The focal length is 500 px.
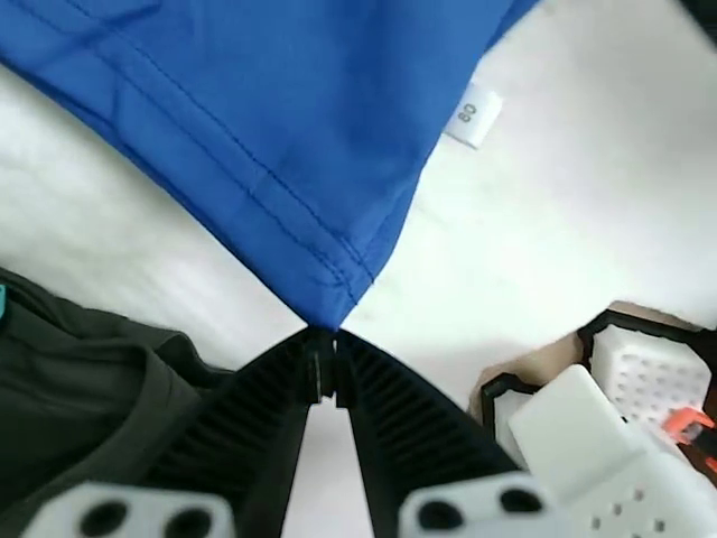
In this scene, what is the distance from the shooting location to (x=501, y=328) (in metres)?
0.227

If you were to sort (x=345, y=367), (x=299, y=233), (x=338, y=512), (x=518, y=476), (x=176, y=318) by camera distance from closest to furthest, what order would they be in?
(x=518, y=476) → (x=345, y=367) → (x=299, y=233) → (x=176, y=318) → (x=338, y=512)

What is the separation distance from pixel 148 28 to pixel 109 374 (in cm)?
11.3

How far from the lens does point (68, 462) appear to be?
188 millimetres

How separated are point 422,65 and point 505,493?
0.117m

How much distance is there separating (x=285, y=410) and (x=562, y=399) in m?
0.158

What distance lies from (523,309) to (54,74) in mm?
192

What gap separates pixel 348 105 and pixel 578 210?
0.102 meters

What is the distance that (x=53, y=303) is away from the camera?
0.182 meters

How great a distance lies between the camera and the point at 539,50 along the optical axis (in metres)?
0.168

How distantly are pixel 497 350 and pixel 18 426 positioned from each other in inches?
7.42

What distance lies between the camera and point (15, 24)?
0.142 metres

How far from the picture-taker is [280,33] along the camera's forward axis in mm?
151

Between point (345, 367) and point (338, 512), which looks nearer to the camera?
point (345, 367)

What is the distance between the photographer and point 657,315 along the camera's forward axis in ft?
0.767

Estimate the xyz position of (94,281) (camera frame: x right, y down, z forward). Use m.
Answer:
(-0.099, 0.005, 0.192)

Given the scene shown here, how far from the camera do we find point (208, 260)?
0.634 feet

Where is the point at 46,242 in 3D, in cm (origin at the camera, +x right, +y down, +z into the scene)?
(-11.2, -1.0, 18.2)

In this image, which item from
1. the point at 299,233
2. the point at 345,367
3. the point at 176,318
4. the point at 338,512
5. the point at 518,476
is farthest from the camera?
the point at 338,512

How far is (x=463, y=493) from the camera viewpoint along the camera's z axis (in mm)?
75

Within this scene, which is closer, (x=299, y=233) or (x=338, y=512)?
(x=299, y=233)

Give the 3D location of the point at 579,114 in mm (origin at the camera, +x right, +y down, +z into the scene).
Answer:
(79, -55, 181)

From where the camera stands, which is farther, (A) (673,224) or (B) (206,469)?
(A) (673,224)
